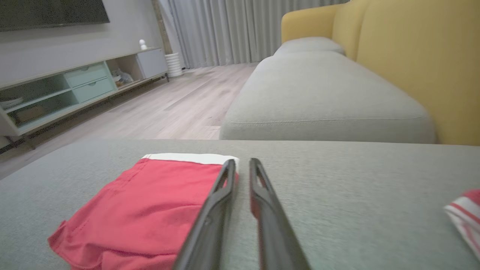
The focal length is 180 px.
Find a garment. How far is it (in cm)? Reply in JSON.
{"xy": [125, 231], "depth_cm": 15.2}
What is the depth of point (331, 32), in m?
2.120
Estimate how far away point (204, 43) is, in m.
3.413
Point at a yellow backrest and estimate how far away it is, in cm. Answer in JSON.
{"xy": [419, 44], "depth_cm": 53.3}
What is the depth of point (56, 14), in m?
1.615
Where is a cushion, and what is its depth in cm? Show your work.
Position in the image: (312, 98)
Endpoints: (238, 94), (411, 98)
Apparent size = √((411 − 238)² + (98 − 94)²) = 173 px
Real size ≈ 50.1 cm
Depth = focal length × real size / apparent size = 180 × 50.1 / 173 = 52.1 cm
